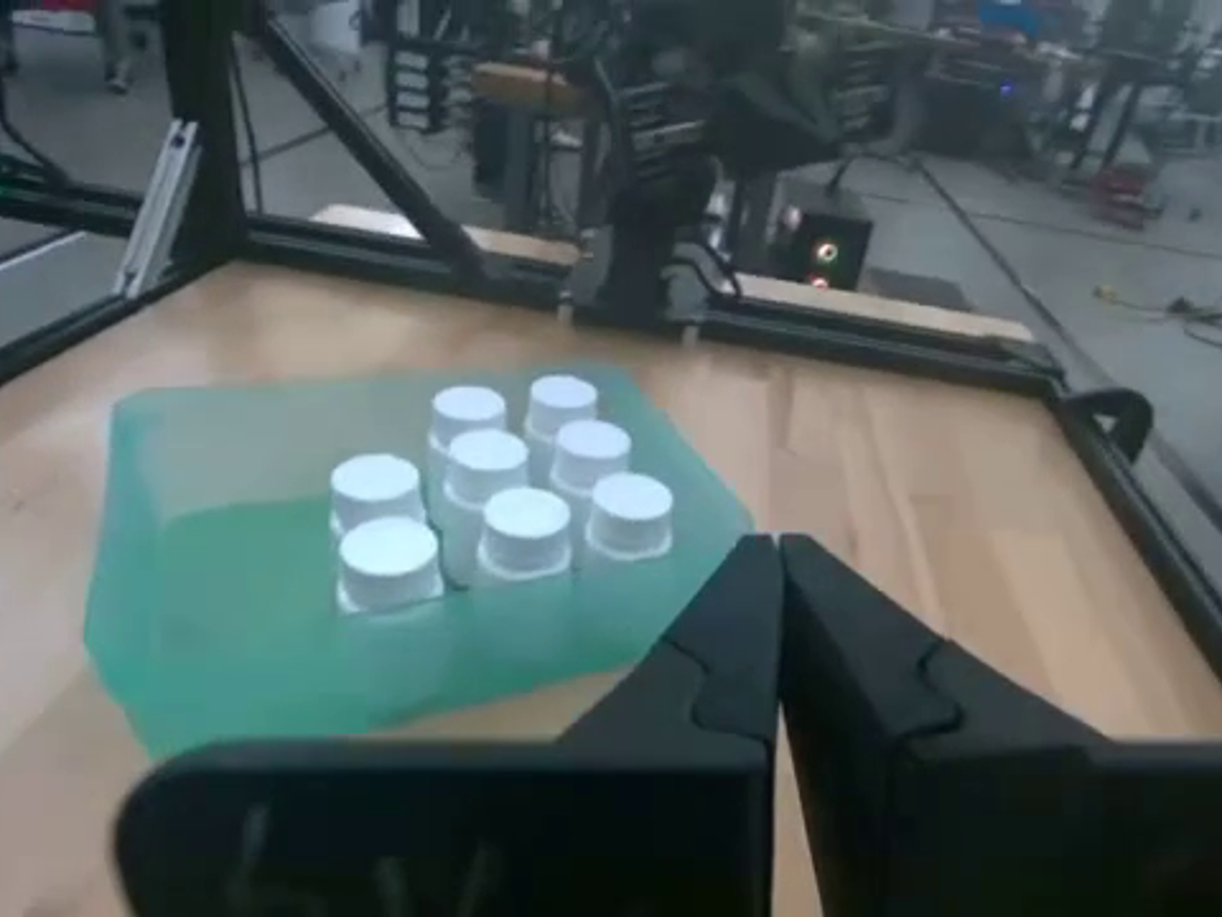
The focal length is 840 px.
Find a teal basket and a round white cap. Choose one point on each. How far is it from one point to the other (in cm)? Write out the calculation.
Teal basket: at (232, 658), depth ≈ 27.9 cm
Round white cap: at (487, 457), depth ≈ 38.3 cm
Offset in the image plane ≈ 9.1 cm
Depth offset = 38.3 − 27.9 = 10.4 cm
Total distance = √(offset in the image plane² + depth offset²) = √(9.1² + 10.4²) = 13.8 cm
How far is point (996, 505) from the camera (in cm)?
56.1
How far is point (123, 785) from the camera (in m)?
0.294
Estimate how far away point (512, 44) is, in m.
1.997
